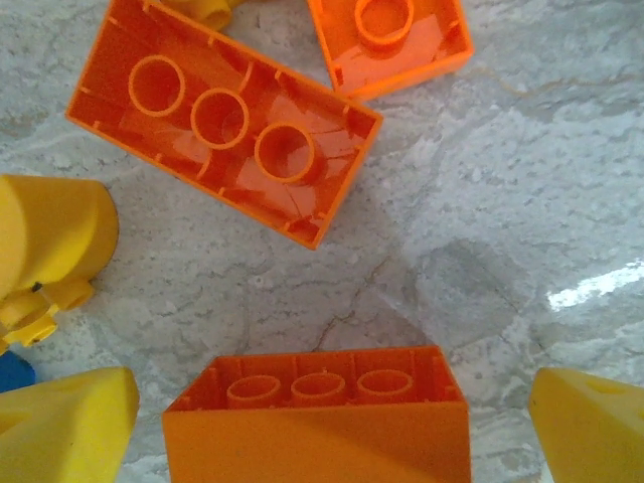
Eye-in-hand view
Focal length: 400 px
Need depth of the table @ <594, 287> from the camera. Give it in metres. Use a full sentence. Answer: The camera sees the table @ <594, 287> at a depth of 0.102 m.
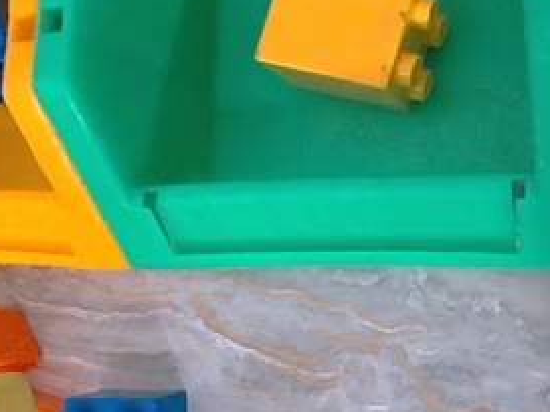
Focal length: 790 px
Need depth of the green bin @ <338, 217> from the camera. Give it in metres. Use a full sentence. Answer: The camera sees the green bin @ <338, 217> at a depth of 0.194 m.
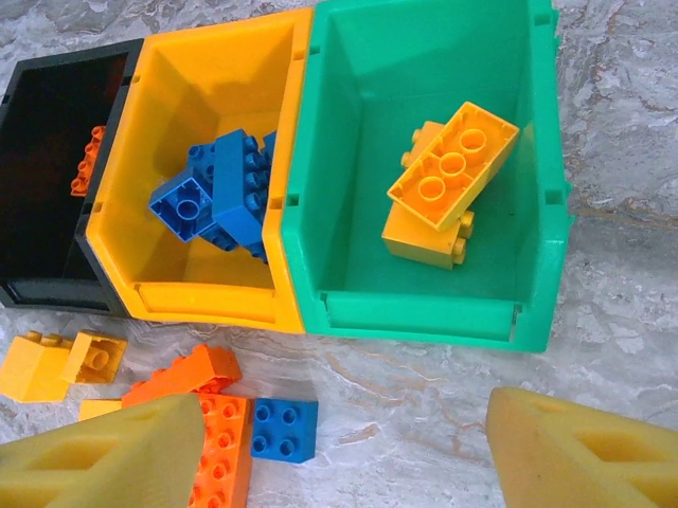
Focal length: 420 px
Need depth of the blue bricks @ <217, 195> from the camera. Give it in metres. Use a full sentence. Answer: The camera sees the blue bricks @ <217, 195> at a depth of 0.229 m.
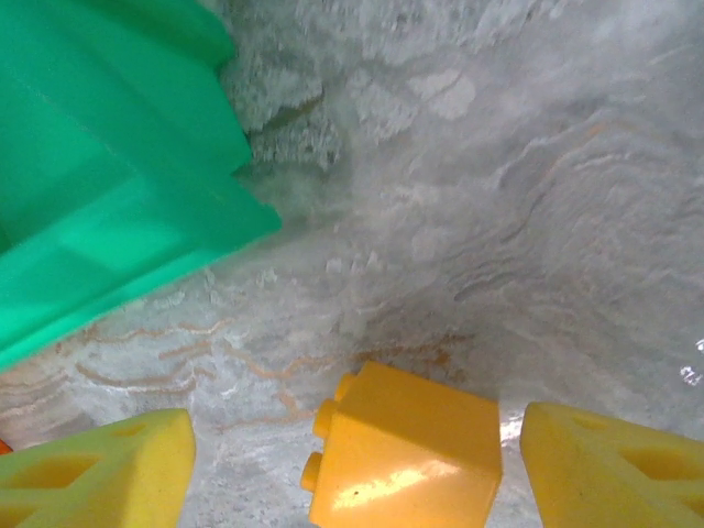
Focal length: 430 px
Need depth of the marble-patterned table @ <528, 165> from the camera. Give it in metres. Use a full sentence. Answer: The camera sees the marble-patterned table @ <528, 165> at a depth of 0.106 m.
